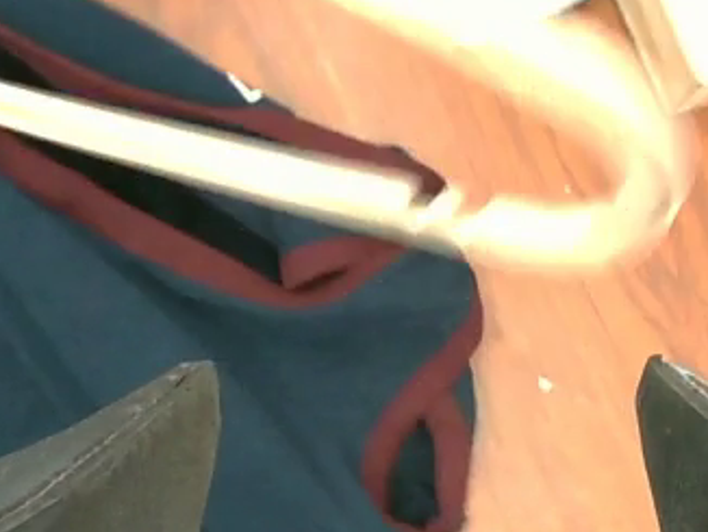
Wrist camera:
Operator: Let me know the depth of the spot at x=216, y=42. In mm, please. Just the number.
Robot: 474
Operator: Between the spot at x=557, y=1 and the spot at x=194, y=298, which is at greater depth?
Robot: spot at x=557, y=1
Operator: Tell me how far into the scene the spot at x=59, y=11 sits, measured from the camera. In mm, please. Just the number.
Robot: 342
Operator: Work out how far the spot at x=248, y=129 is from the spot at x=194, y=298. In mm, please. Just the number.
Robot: 77
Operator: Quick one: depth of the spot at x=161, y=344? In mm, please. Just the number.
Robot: 373
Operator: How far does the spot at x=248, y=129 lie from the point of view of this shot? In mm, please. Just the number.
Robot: 360
